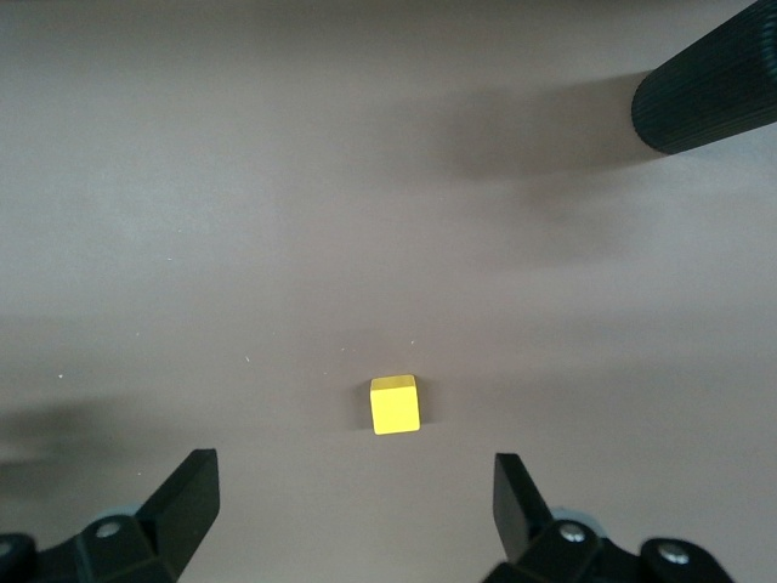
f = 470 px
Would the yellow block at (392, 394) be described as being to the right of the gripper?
yes
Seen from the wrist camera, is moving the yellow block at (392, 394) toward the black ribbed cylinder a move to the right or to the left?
right
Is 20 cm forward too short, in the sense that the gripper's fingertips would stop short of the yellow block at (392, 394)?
yes
